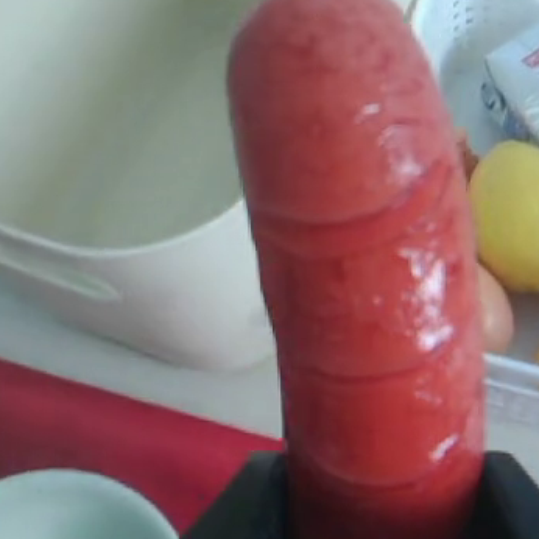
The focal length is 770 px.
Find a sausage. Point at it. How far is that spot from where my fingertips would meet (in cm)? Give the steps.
Where the fingertips would meet: at (384, 510), depth ~ 12.0 cm
Sausage: at (349, 161), depth ~ 8.1 cm
Forward = object depth - fingertip depth = 8.1 - 12.0 = -3.9 cm
Right of the fingertips ~ -0.4 cm
Down from the fingertips ~ -4.8 cm
Straight-line distance = sqrt(forward**2 + right**2 + down**2) = sqrt((-3.9)**2 + (-0.4)**2 + (-4.8)**2) = 6.2 cm
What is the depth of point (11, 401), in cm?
36.2
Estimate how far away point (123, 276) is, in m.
0.249
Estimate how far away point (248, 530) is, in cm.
8.5
